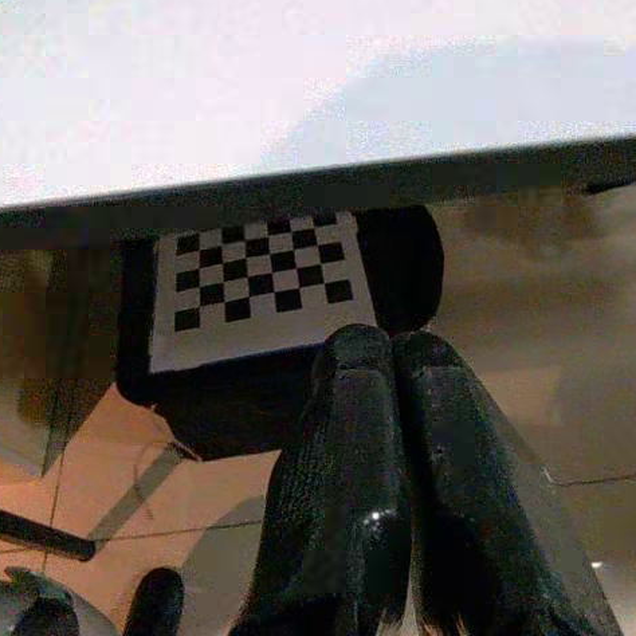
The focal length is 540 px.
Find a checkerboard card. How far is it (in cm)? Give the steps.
Position in the image: (260, 287)
Endpoints: (154, 306), (363, 271)
Span in the image = sqrt((363 - 154)^2 + (306 - 271)^2) = 212 px
True span ≈ 26.4 cm
Depth = focal length * true span / span in the image = 540 * 26.4 / 212 = 67.2 cm
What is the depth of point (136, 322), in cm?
65.7
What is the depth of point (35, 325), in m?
0.855
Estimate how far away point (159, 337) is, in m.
0.640
